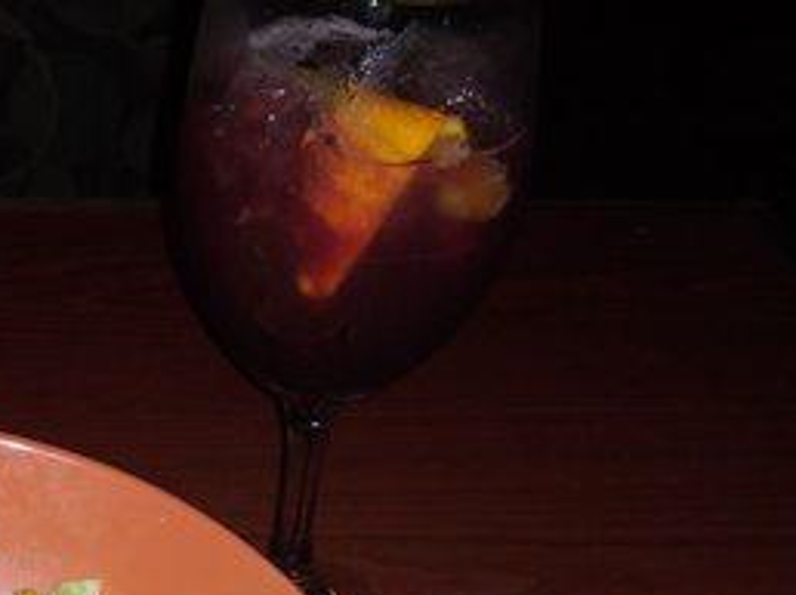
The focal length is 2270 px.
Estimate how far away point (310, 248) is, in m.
0.56
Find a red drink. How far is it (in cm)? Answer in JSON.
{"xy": [337, 201], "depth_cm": 55.3}
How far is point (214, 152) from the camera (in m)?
0.57
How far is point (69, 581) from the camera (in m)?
0.56
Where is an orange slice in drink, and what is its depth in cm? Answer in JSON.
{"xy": [362, 177], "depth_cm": 54.8}
